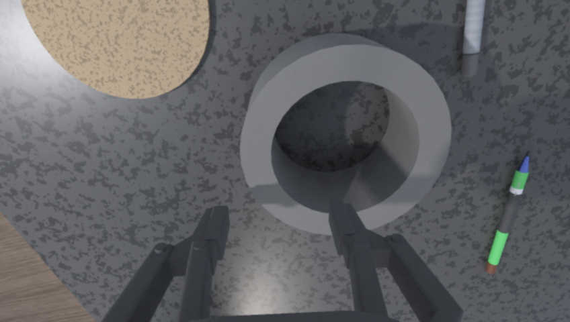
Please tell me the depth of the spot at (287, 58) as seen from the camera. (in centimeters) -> 15.3 centimeters
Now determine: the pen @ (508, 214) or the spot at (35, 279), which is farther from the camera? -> The spot at (35, 279)
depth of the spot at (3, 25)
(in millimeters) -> 172 millimeters
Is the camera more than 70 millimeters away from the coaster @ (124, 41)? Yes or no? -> Yes
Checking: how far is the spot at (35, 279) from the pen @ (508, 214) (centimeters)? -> 198.6 centimeters
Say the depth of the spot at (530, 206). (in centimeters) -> 23.8 centimeters
